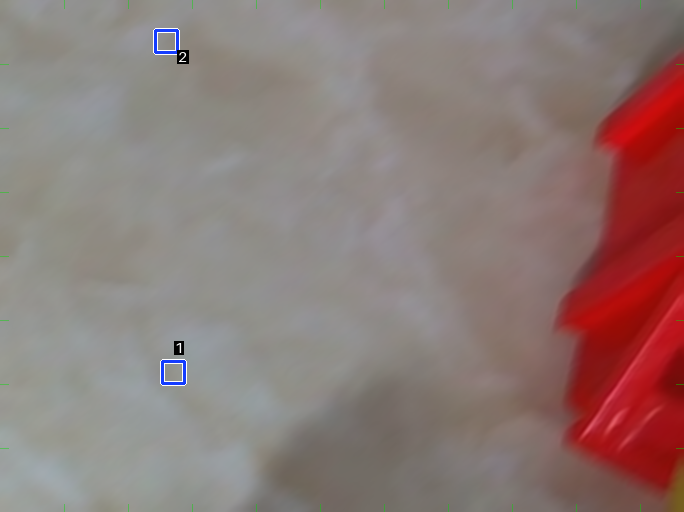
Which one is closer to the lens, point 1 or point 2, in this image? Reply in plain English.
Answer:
Point 1 is closest.
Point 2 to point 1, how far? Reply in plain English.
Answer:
Estimated: 5.0 in.
